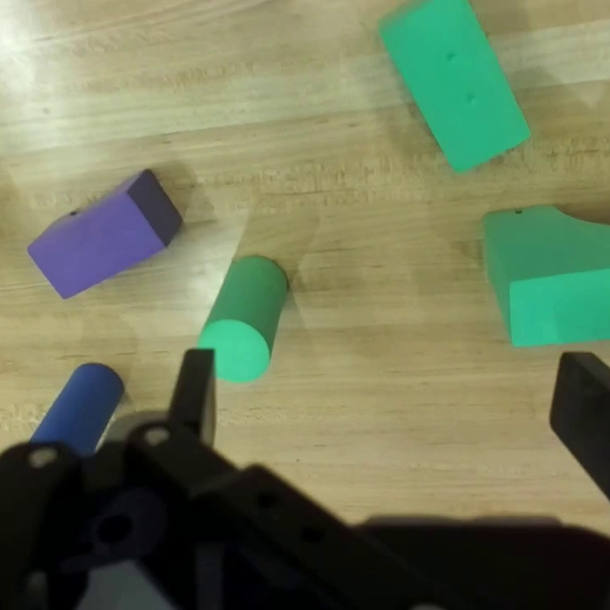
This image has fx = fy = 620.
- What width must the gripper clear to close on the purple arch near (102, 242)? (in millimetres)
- 39 millimetres
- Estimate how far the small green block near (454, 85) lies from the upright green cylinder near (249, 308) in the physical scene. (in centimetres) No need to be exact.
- 14 centimetres
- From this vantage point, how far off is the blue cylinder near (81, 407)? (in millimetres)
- 403 millimetres
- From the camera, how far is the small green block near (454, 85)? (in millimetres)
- 274 millimetres
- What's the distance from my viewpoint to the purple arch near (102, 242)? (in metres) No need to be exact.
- 0.34 metres
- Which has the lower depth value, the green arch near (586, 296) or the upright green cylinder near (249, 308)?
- The green arch
